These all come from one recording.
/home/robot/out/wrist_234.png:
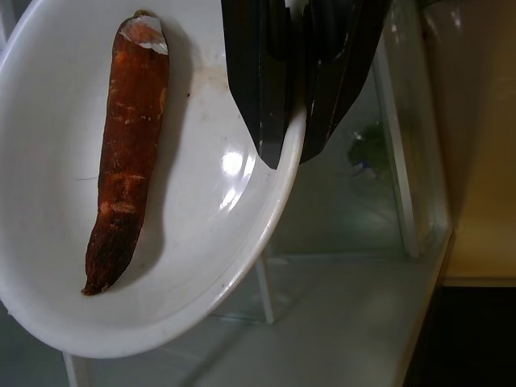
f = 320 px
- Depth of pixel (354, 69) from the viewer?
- 6.7 centimeters
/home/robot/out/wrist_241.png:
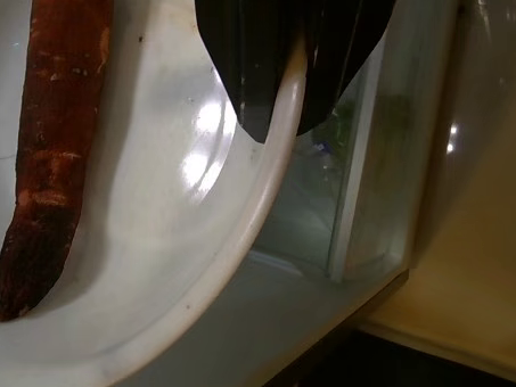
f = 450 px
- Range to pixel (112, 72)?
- 14.2 centimeters
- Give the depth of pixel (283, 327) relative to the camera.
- 36.4 centimeters
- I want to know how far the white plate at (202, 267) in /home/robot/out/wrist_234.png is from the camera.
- 12.1 centimeters
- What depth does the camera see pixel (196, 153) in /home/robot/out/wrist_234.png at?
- 13.6 centimeters
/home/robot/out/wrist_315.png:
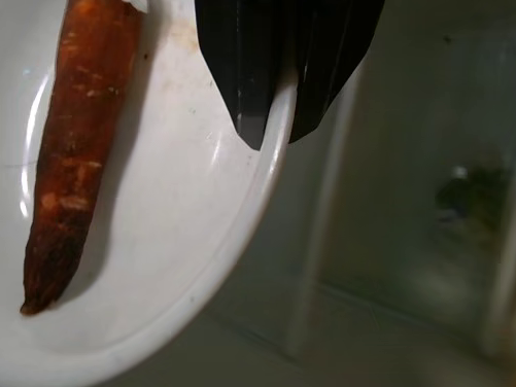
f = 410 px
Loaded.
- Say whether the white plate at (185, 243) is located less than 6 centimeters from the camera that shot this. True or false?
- false
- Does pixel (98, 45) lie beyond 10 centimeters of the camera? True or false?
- true
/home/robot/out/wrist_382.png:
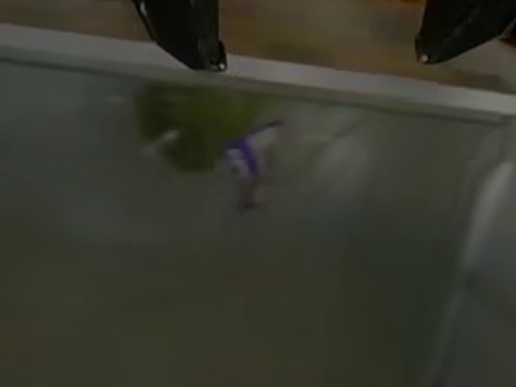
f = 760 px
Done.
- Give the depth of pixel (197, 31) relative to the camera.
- 9.2 centimeters
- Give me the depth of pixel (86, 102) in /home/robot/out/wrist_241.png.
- 13.2 centimeters
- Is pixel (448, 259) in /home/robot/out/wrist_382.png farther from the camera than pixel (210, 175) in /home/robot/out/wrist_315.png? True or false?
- true
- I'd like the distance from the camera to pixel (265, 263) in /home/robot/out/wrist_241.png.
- 52.2 centimeters
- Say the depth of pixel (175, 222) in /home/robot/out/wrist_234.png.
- 13.7 centimeters
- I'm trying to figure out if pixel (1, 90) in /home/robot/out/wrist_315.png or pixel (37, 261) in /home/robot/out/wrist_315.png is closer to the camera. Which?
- pixel (37, 261) in /home/robot/out/wrist_315.png
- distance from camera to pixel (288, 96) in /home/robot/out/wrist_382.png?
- 45.4 centimeters
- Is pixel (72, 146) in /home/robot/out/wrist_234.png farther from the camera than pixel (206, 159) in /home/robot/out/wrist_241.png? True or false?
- true
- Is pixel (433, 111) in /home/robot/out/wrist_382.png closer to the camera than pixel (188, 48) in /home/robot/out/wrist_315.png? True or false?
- false
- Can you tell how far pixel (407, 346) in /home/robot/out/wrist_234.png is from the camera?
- 24.8 centimeters
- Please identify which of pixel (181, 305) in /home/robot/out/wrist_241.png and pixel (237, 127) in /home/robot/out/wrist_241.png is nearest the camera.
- pixel (181, 305) in /home/robot/out/wrist_241.png
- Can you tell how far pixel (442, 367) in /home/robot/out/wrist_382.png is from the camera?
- 52.6 centimeters
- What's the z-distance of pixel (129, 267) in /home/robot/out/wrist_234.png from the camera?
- 13.9 centimeters
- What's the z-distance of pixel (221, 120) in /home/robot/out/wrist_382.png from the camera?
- 46.4 centimeters
